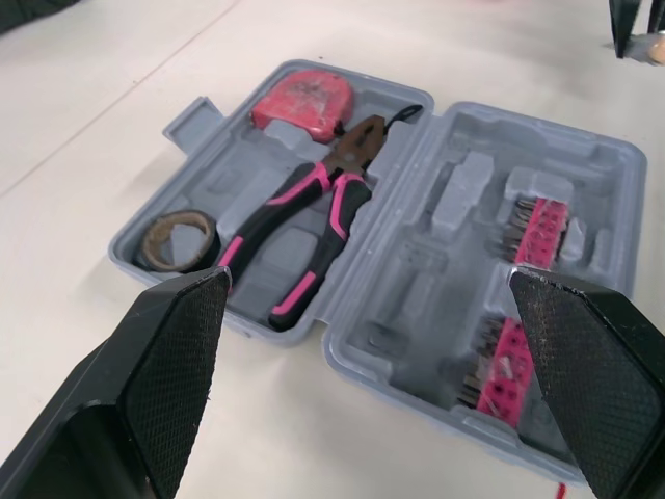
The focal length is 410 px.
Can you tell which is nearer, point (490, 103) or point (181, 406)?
point (181, 406)

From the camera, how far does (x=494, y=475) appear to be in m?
0.17

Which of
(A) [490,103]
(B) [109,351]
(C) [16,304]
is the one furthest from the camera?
(A) [490,103]

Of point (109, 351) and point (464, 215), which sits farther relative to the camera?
point (464, 215)

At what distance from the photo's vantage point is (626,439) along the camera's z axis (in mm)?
63

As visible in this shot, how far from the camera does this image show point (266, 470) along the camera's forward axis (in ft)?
0.56

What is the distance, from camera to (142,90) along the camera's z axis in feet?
1.08

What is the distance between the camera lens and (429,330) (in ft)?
0.65

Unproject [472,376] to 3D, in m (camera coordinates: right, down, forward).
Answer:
(0.061, 0.057, 0.179)

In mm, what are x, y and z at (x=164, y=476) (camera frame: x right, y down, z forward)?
(-28, 38, 66)

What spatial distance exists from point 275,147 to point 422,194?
103 millimetres

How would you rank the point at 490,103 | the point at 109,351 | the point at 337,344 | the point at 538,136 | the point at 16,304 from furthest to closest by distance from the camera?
the point at 490,103 > the point at 538,136 > the point at 16,304 > the point at 337,344 > the point at 109,351

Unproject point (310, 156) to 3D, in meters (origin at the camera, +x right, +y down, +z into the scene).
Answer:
(-0.015, -0.057, 0.260)

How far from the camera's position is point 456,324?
0.650 feet

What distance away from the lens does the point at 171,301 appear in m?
0.07

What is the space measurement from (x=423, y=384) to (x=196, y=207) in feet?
0.54

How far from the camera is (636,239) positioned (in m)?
0.21

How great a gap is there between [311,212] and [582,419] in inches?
7.24

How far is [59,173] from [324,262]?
206 mm

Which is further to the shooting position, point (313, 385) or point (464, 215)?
point (464, 215)

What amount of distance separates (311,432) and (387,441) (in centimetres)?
3.3

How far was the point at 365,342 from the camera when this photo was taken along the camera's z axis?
193 millimetres

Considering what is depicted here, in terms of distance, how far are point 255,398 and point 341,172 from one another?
138mm
